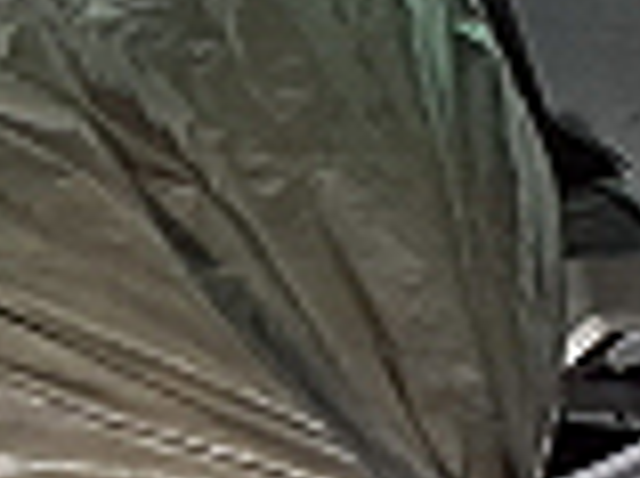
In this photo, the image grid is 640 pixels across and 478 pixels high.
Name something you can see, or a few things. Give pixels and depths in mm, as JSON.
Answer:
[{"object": "brown-black trash bag", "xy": [190, 190], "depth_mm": 161}]

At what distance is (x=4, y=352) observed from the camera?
0.160 m

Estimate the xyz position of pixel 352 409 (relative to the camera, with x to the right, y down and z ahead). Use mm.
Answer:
(6, 31, 136)

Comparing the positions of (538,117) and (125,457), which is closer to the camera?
(125,457)

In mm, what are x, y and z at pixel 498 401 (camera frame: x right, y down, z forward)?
(33, 30, 137)

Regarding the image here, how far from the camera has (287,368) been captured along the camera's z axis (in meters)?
0.140

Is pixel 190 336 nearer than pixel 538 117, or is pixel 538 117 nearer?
pixel 190 336

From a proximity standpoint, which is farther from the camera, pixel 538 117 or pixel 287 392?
pixel 538 117

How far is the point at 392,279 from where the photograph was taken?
14.6cm

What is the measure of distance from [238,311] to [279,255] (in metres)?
0.014

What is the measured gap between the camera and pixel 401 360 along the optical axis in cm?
13.9

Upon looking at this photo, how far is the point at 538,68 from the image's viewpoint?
54.5 cm

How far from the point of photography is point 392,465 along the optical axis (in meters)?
0.133

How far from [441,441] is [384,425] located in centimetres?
1.0

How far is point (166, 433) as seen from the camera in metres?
0.149

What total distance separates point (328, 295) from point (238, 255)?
0.069 feet

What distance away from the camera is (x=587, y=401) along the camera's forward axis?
1.052 feet
